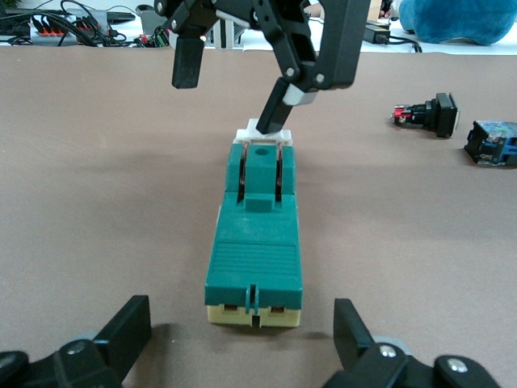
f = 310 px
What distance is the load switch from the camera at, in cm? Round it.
Roughly 16 cm.
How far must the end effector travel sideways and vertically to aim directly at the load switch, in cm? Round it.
1 cm right and 4 cm up in the gripper's own frame.
